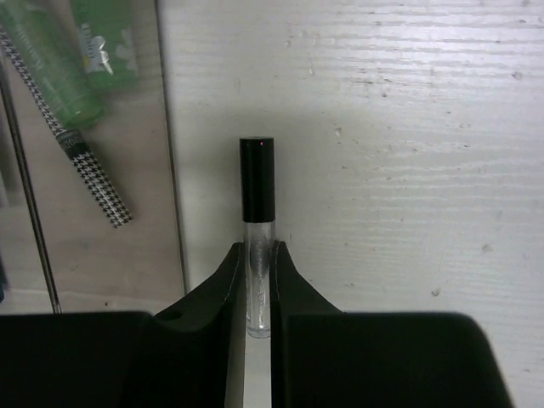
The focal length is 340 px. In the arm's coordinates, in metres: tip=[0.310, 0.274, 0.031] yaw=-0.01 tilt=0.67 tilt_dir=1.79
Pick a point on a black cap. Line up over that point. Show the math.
Black cap: pixel (257, 183)
Where the gripper would land: (263, 247)
Error right in the picture ≈ 0.002 m
Error up in the picture ≈ 0.032 m
Picture right, in the arm's axes = (cos(yaw), sin(yaw)) = (cos(-0.01), sin(-0.01)) = (1.000, -0.010)
Picture up, in the arm's axes = (-sin(yaw), cos(yaw)) = (0.010, 1.000)
Move = error right * picture right + error up * picture up = 0.002 * (1.000, -0.010) + 0.032 * (0.010, 1.000) = (0.002, 0.032) m
Goal = tip + move = (0.310, 0.274) + (0.002, 0.032) = (0.312, 0.306) m
Length of the move = sqrt(0.002^2 + 0.032^2) = 0.032 m
Lined up to begin with (within 0.02 m)? 0.032 >= 0.02, so no
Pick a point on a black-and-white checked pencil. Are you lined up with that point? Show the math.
Black-and-white checked pencil: pixel (88, 166)
Where the gripper would land: (263, 247)
Error right in the picture ≈ -0.075 m
Error up in the picture ≈ 0.037 m
Picture right, in the arm's axes = (cos(yaw), sin(yaw)) = (cos(-0.01), sin(-0.01)) = (1.000, -0.010)
Picture up, in the arm's axes = (-sin(yaw), cos(yaw)) = (0.010, 1.000)
Move = error right * picture right + error up * picture up = -0.075 * (1.000, -0.010) + 0.037 * (0.010, 1.000) = (-0.075, 0.038) m
Goal = tip + move = (0.310, 0.274) + (-0.075, 0.038) = (0.235, 0.312) m
Length of the move = sqrt((-0.075)^2 + 0.038^2) = 0.084 m
Lined up (within 0.02 m)? 0.084 >= 0.02, so no
